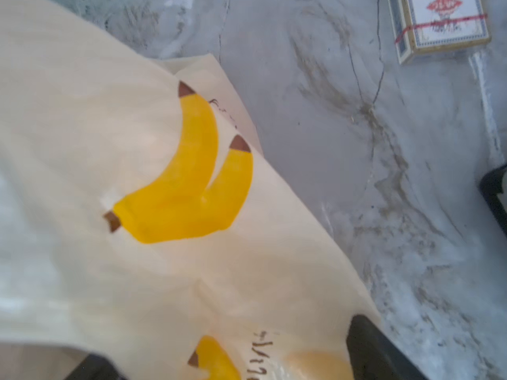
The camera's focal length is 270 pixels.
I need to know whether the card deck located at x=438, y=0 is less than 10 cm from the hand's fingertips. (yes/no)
no
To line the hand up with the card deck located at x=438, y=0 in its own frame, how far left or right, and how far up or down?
14.4 cm right, 11.1 cm up
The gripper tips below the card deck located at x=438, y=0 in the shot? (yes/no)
yes
